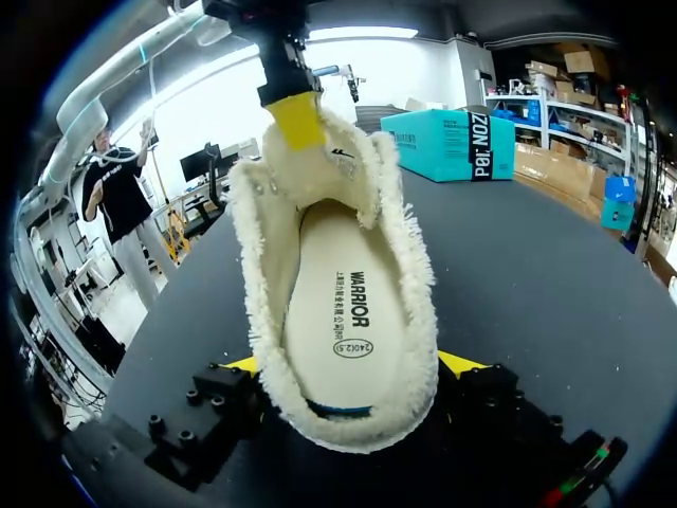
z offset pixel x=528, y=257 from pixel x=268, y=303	82 mm
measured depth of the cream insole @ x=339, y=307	107 mm
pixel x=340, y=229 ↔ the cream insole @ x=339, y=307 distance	63 mm
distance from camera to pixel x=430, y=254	193 mm
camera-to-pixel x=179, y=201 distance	2088 mm
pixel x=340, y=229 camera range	150 mm
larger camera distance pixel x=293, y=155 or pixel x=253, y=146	Pixel x=253, y=146
